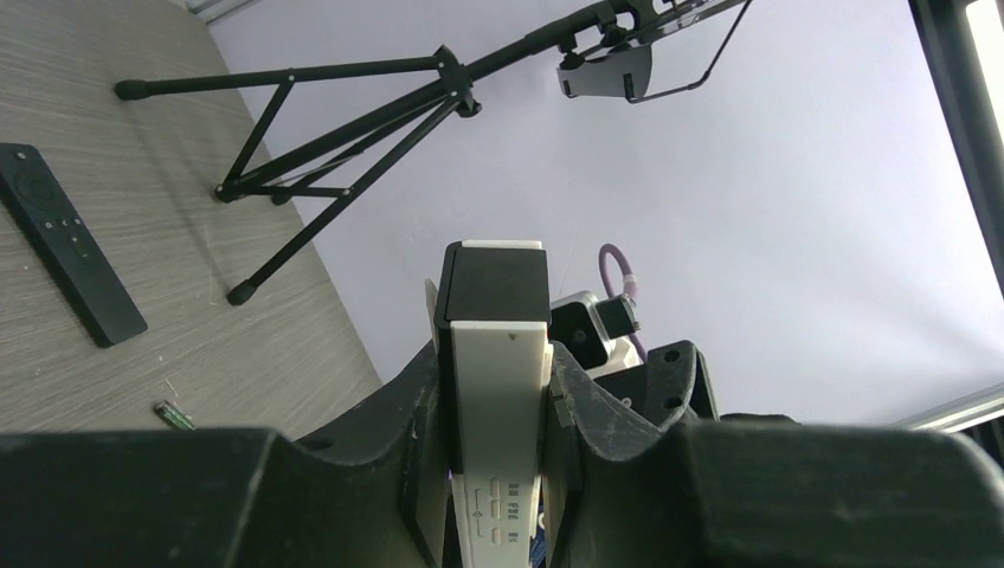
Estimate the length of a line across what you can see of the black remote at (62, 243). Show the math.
True size ≈ 3.6 cm
Opposite edges: (41, 257), (87, 228)
Size in the image = √((87 − 41)² + (257 − 228)²) = 54 px
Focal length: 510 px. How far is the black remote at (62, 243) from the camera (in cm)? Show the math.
Depth = focal length × true size ÷ size in the image = 510 × 3.6 ÷ 54 = 34.0 cm
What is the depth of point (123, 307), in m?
0.376
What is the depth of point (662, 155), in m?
0.765
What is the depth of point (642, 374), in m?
0.252
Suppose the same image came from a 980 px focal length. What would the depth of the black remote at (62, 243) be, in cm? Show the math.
Depth = focal length × true size ÷ size in the image = 980 × 3.6 ÷ 54 = 65.3 cm
